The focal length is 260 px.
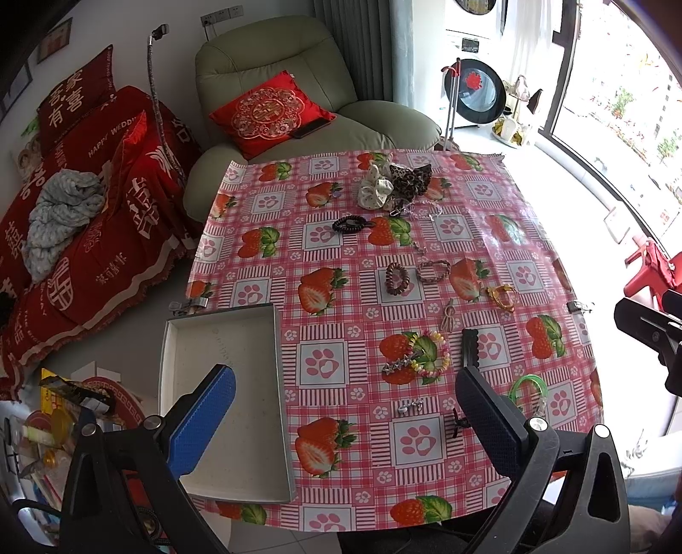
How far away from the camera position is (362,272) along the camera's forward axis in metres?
0.441

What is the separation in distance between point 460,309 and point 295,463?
341mm

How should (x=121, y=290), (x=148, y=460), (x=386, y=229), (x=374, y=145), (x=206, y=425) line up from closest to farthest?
(x=148, y=460), (x=206, y=425), (x=386, y=229), (x=374, y=145), (x=121, y=290)

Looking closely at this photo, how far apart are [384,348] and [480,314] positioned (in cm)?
16.9

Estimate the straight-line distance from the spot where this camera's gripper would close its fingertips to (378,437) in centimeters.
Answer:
24.7

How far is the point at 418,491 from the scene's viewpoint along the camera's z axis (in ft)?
0.874

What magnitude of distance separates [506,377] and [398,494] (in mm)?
231

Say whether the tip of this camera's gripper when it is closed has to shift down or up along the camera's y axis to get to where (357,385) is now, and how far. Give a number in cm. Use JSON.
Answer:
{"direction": "down", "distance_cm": 9.6}

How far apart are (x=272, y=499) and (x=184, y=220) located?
1018 millimetres

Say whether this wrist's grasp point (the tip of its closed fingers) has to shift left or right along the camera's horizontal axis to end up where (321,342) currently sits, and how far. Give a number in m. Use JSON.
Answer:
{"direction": "left", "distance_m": 0.033}

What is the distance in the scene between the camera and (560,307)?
0.373 m

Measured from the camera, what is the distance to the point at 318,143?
2.757 feet

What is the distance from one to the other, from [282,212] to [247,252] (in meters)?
0.122

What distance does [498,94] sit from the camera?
1.083 meters

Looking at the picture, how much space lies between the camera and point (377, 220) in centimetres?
50.1

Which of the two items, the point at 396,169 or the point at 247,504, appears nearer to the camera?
the point at 247,504

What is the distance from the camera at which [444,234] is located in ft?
1.545

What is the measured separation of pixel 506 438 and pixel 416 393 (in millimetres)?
291

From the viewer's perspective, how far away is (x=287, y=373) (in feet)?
1.204

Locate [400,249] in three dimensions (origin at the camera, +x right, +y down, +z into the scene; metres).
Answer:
(0.101, -0.076, 0.461)

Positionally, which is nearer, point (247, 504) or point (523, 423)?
point (523, 423)

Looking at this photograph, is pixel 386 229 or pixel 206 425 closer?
pixel 206 425

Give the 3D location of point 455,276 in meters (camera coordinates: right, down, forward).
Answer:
(0.193, -0.026, 0.424)

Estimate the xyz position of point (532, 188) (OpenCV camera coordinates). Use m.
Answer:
(1.306, -0.714, 1.379)

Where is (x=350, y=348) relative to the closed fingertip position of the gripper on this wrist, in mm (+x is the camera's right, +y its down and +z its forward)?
(10, 49, 247)

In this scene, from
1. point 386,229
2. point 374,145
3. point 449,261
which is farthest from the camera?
point 374,145

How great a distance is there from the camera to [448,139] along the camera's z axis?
4.190ft
